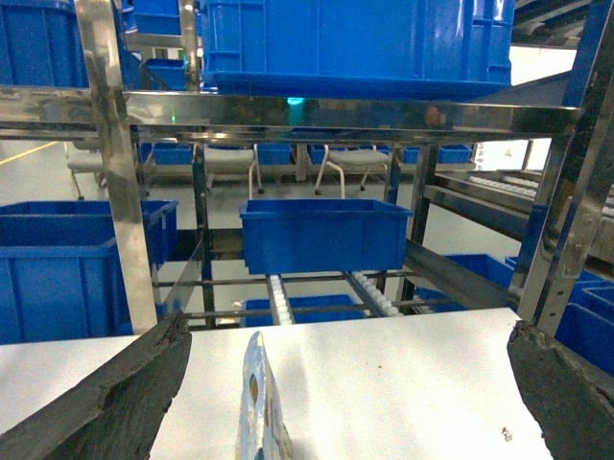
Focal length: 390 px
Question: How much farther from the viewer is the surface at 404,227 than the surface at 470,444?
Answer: 65.0 centimetres.

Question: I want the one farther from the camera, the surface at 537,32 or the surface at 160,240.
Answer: The surface at 537,32.

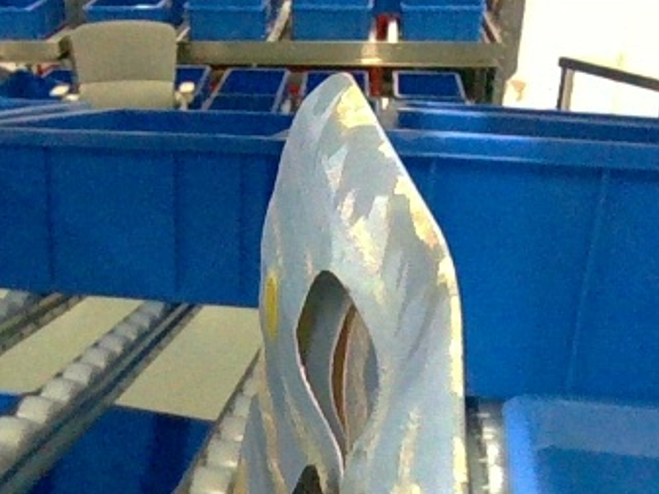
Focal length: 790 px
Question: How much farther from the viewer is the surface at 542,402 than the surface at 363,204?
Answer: 40.3 centimetres.

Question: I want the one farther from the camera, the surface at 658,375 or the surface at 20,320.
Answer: The surface at 20,320.

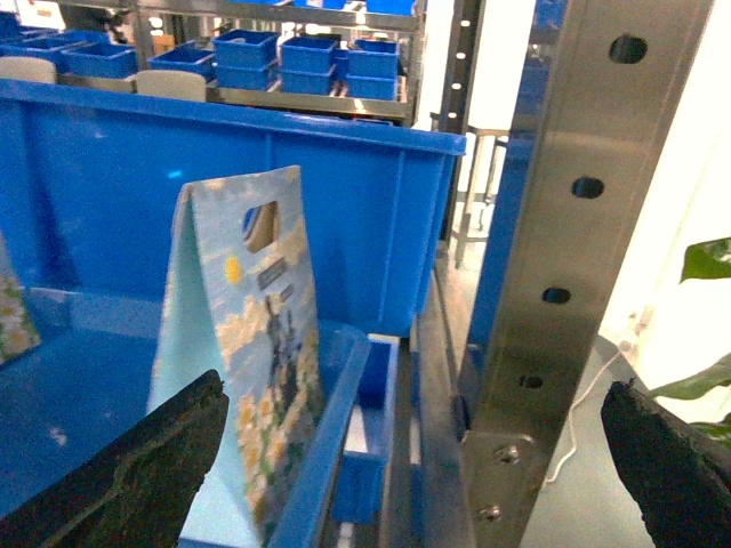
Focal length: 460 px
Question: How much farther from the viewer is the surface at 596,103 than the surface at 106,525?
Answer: 10.0 centimetres.

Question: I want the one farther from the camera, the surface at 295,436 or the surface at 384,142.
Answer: The surface at 384,142.

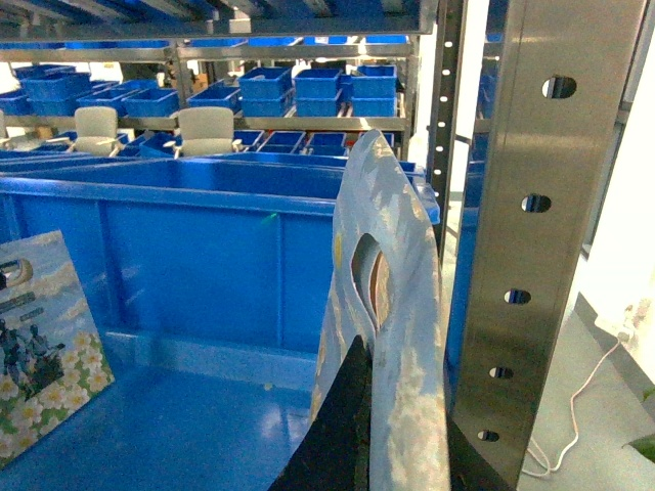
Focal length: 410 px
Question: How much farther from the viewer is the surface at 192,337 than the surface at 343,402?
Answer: 36.9 centimetres.

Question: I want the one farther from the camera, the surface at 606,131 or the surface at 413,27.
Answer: The surface at 413,27.

